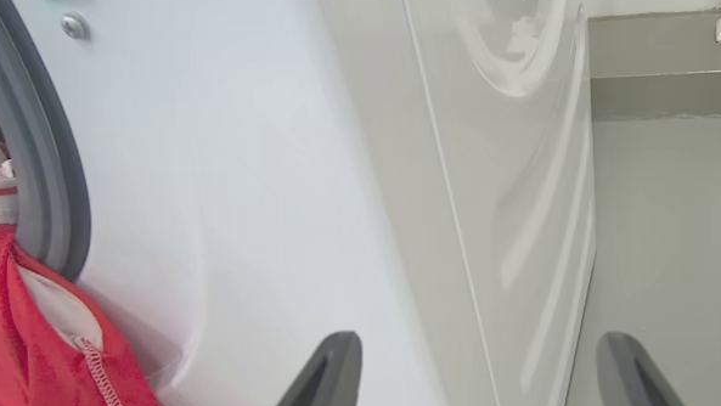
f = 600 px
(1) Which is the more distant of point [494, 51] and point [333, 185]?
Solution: Point [494, 51].
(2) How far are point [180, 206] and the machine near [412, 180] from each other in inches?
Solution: 3.3 inches.
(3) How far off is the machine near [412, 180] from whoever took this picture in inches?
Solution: 7.9 inches.
